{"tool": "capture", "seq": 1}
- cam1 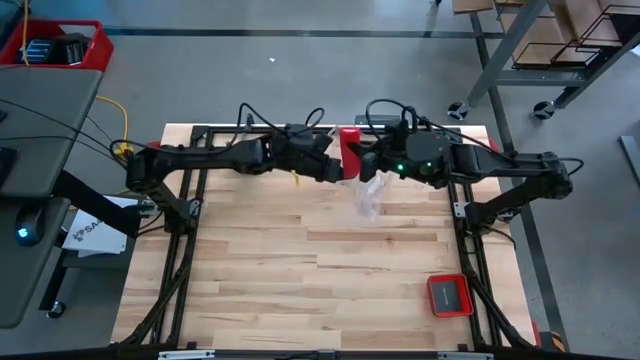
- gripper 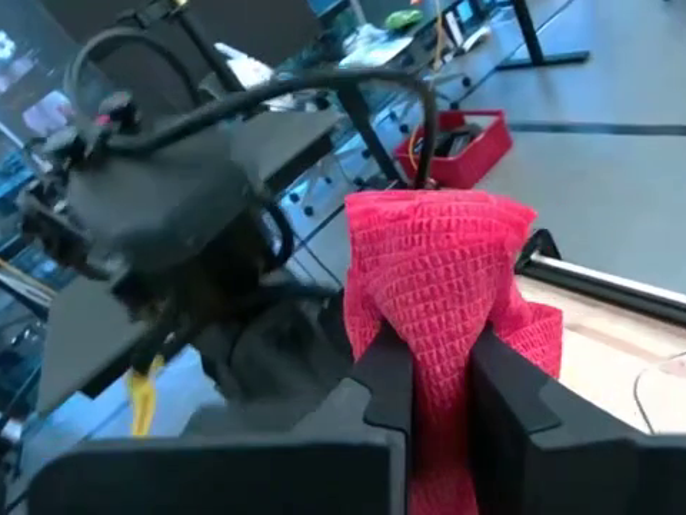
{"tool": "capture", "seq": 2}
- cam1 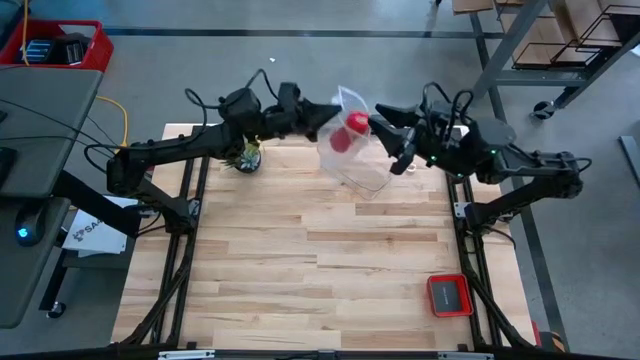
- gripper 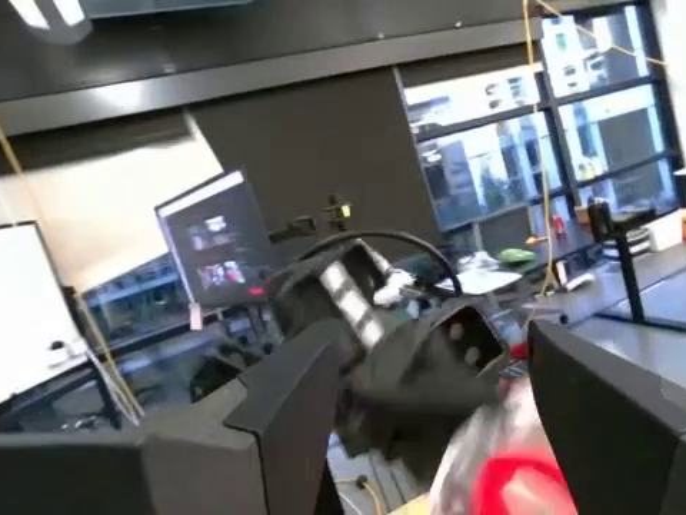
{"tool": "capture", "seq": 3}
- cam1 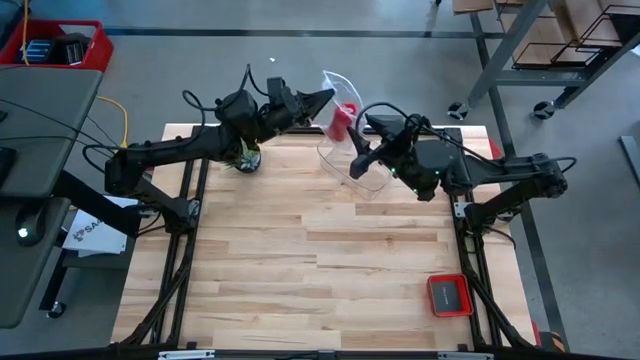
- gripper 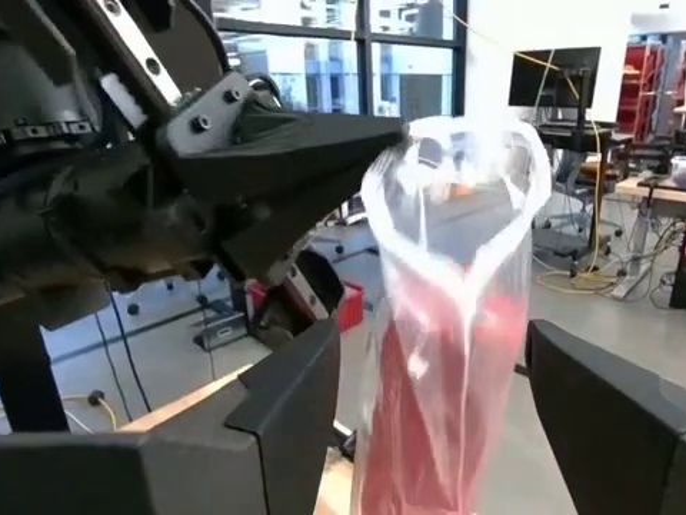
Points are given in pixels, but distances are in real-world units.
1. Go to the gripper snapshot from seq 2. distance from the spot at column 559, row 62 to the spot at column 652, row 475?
4.85 m
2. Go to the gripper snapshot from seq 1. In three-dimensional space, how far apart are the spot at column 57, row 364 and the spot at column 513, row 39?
4.10 m
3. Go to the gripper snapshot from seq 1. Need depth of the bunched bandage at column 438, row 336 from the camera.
0.08 m
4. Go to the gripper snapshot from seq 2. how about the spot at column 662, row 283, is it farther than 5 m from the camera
no
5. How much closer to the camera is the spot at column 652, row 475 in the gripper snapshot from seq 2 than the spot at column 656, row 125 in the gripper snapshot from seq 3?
3.44 m
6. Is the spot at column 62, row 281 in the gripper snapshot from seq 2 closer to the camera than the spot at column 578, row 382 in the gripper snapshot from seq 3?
no
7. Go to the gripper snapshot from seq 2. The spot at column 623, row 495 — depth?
0.06 m
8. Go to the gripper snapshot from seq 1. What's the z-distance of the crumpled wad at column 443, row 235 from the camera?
0.08 m
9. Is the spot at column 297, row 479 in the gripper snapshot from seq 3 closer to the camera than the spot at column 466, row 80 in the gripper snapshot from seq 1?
yes
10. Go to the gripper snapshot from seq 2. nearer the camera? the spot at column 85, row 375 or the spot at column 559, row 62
the spot at column 85, row 375
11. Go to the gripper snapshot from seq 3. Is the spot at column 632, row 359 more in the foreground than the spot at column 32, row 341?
no
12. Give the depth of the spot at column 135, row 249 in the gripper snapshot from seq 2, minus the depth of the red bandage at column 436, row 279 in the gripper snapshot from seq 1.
3.27 m
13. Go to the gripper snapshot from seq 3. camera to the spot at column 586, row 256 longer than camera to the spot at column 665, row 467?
yes
